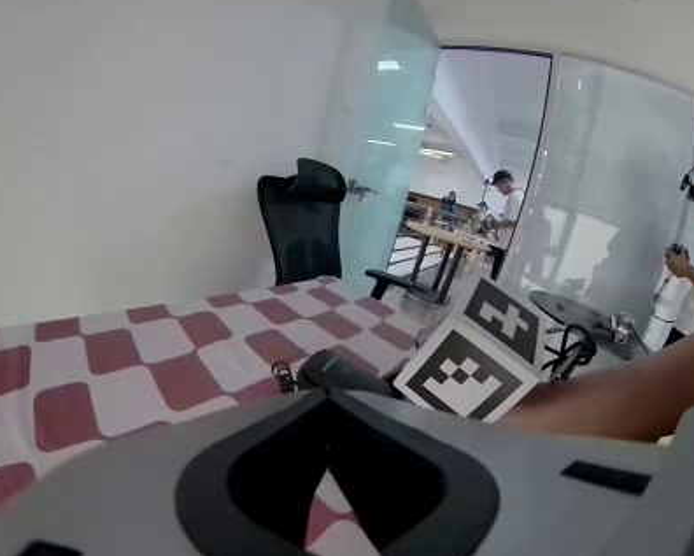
(1) Give me the range from the camera to pixel x=419, y=237. Give it in meters.
Solution: about 3.09 meters
(2) Give me the range from the camera to pixel x=353, y=320. Give it in meters.
Solution: about 0.52 meters
(3) Give me the range from the camera to pixel x=174, y=67. Give it in meters.
Solution: about 0.58 meters
